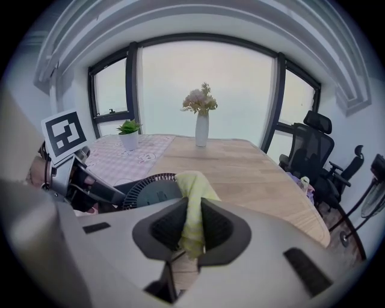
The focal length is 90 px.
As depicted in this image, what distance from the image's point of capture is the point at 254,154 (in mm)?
468

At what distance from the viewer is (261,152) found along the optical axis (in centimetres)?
50.2

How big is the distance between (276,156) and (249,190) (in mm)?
1362

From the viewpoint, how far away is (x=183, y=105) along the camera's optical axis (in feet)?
1.420

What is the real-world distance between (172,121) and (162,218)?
1.109 metres

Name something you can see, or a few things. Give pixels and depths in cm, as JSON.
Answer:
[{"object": "yellow cloth", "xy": [192, 201], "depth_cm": 9.7}]

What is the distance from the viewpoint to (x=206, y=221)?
88mm

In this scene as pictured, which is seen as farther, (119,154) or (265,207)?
(119,154)

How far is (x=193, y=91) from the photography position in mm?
359

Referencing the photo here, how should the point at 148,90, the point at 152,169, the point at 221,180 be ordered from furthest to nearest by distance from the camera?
the point at 148,90, the point at 152,169, the point at 221,180

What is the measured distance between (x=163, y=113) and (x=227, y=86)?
789 millimetres

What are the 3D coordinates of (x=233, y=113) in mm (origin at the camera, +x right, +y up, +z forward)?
(444, 472, 933)

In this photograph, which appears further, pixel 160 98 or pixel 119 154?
pixel 160 98

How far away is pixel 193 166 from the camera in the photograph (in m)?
0.355

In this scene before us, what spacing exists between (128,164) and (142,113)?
3.151ft

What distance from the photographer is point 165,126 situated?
107.8 cm

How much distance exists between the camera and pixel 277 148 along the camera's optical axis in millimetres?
1030

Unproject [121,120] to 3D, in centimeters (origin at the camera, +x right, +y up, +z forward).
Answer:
(-98.0, 45.8, 97.6)
